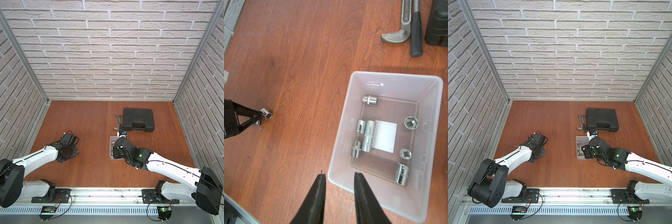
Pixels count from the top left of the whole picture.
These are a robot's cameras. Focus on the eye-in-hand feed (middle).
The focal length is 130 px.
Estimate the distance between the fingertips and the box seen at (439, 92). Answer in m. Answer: about 0.137m
